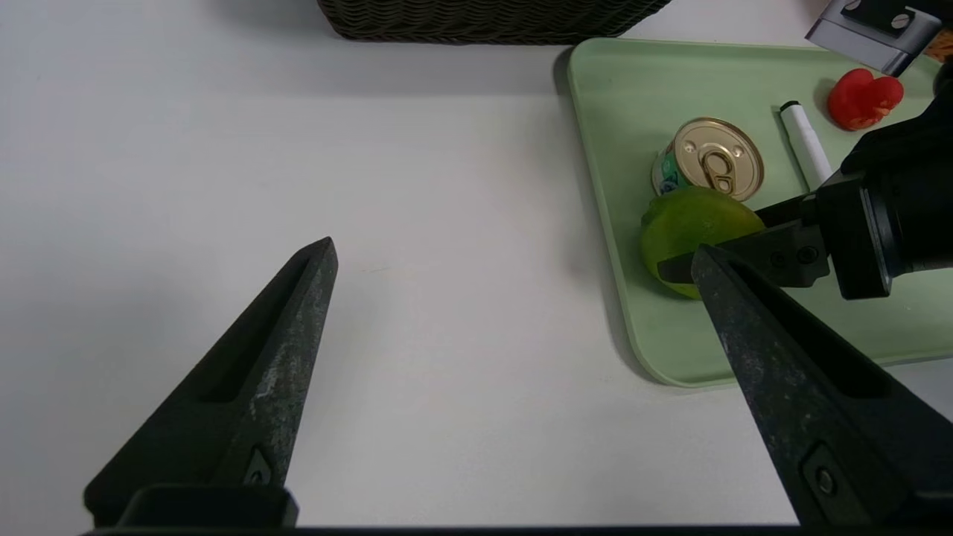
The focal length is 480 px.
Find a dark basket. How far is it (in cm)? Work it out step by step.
Pixel: (432, 21)
Opposite edges: (330, 22), (636, 22)
Apparent size = 636 - 330 = 306 px
Actual size ≈ 22.2 cm
Depth = focal length × actual size / apparent size = 480 × 22.2 / 306 = 34.8 cm
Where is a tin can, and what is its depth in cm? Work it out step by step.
Pixel: (709, 158)
Opposite edges: (659, 154), (762, 162)
Apparent size = √((762 - 659)² + (162 - 154)²) = 103 px
Actual size ≈ 7.2 cm
Depth = focal length × actual size / apparent size = 480 × 7.2 / 103 = 33.6 cm
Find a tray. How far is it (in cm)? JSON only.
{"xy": [646, 84], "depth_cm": 37.9}
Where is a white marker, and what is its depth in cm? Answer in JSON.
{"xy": [802, 138], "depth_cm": 37.4}
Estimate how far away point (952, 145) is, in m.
0.191
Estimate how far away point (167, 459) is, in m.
0.067
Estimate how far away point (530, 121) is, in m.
0.347
